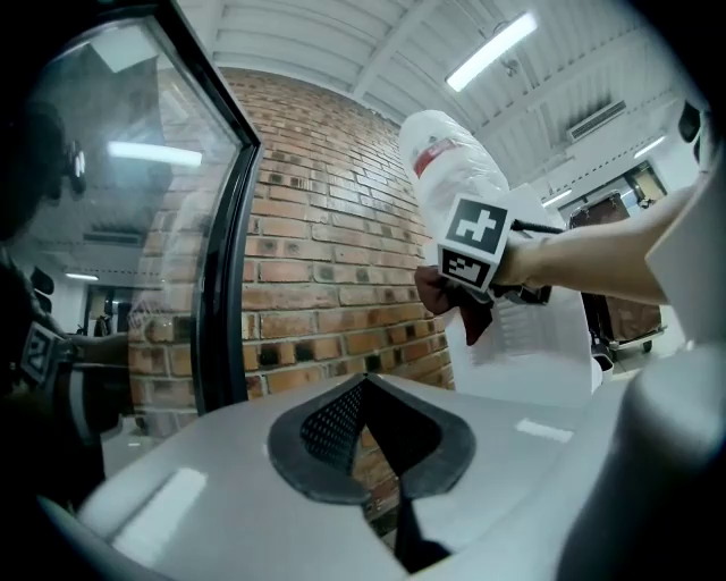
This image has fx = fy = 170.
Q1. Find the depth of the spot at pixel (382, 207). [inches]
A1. Looks like 25.1 inches.

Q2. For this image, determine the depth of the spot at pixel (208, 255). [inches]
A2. That's 6.4 inches.

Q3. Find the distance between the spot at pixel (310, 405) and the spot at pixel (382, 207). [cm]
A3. 69.4 centimeters

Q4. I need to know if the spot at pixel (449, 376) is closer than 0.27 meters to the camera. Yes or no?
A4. No.

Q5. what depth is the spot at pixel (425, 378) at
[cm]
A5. Estimated at 48.9 centimeters.

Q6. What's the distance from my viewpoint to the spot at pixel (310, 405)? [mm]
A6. That's 63 millimeters.

